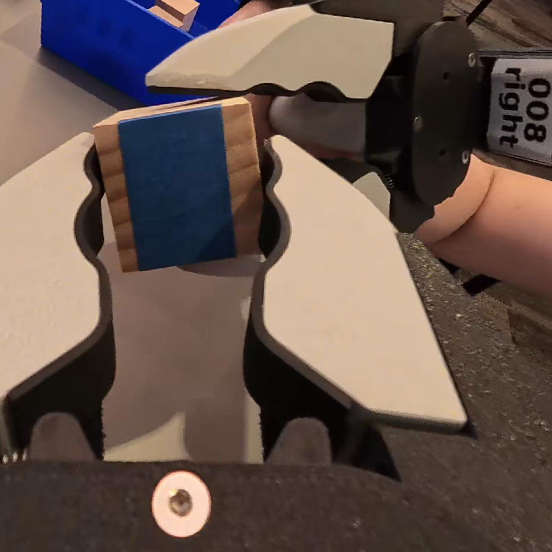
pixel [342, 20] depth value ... 143 mm.
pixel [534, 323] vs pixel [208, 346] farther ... Pixel [534, 323].
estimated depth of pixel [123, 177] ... 108 mm.
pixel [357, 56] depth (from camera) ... 154 mm.
